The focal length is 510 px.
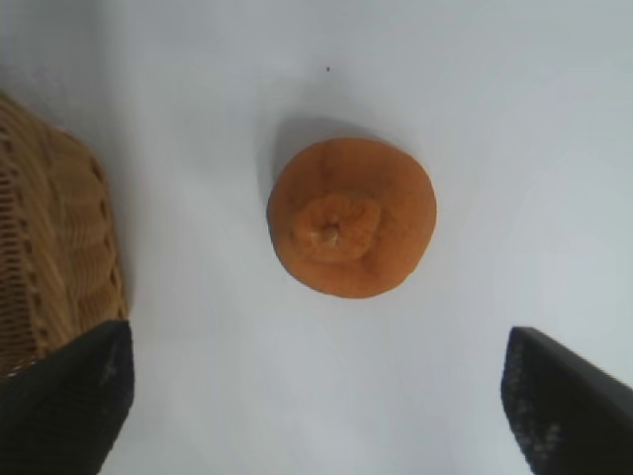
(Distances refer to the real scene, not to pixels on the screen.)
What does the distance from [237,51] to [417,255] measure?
0.489 feet

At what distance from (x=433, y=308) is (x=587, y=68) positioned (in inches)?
5.70

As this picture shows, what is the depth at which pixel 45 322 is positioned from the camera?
0.220 meters

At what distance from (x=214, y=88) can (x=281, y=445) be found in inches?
8.48

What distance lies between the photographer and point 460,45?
0.263 m

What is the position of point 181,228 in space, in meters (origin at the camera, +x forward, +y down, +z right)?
(0.301, 0.001, -0.082)

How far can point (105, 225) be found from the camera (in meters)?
0.282

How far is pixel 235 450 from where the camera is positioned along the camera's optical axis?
31.6 centimetres

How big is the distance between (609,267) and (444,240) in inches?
3.30

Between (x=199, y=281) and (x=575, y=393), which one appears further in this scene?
(x=199, y=281)

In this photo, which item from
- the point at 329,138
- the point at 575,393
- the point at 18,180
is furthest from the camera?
the point at 329,138

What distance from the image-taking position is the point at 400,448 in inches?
11.71

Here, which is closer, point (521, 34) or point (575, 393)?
point (575, 393)

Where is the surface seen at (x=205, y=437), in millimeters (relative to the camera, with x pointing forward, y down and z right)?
(318, 132, -71)

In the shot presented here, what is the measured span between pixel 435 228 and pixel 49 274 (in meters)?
0.189

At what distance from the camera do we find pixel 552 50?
10.06 inches

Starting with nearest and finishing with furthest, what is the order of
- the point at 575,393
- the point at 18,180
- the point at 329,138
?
the point at 575,393, the point at 18,180, the point at 329,138

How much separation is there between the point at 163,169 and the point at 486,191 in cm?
18.2

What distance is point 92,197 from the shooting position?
0.874 feet

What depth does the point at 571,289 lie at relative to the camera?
0.269m

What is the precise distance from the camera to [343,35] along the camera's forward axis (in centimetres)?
27.1

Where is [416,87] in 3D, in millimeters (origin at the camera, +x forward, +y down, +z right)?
(269, -73, 51)

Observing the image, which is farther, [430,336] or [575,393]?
[430,336]
